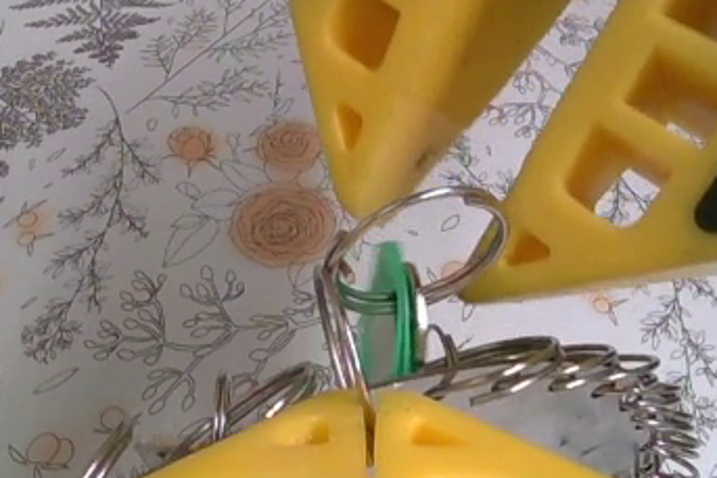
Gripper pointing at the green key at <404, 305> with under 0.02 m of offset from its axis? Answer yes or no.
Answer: Yes
